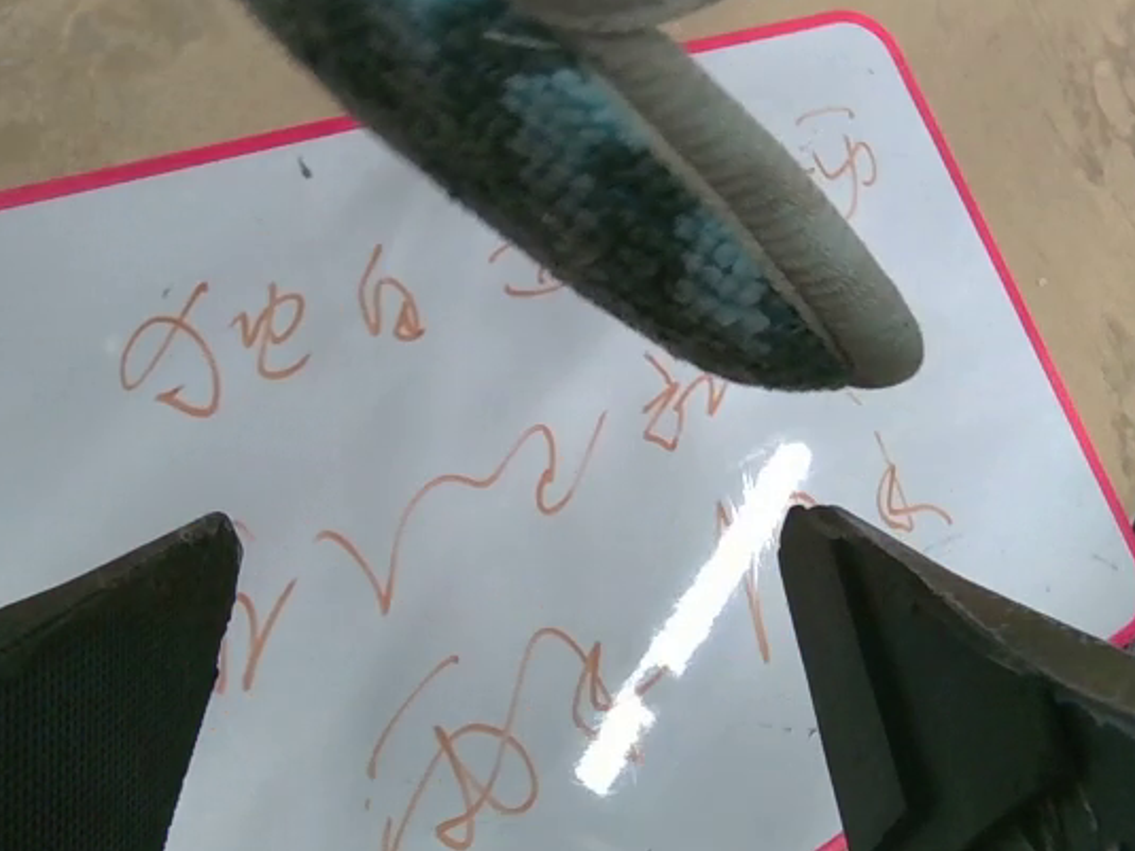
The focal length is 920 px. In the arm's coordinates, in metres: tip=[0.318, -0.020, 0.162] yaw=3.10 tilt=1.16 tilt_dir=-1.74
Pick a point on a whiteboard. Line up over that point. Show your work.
Whiteboard: at (225, 327)
Going straight down, the gripper lands at: (525, 528)
Offset right in the image ≈ -0.060 m
Offset up in the image ≈ 0.079 m
Image right, in the arm's axes = (cos(yaw), sin(yaw)) = (cos(3.10), sin(3.10)) = (-0.999, 0.042)
Image up, in the arm's axes = (-sin(yaw), cos(yaw)) = (-0.042, -0.999)
Move = offset right * image right + offset up * image up = -0.060 * (-0.999, 0.042) + 0.079 * (-0.042, -0.999) = (0.057, -0.081) m
Target = tip + move = (0.318, -0.020) + (0.057, -0.081) = (0.375, -0.101) m
Length of the move = sqrt(0.057^2 + (-0.081)^2) = 0.099 m
Lined up before moving (within 0.02 m)? 0.099 >= 0.02, so no
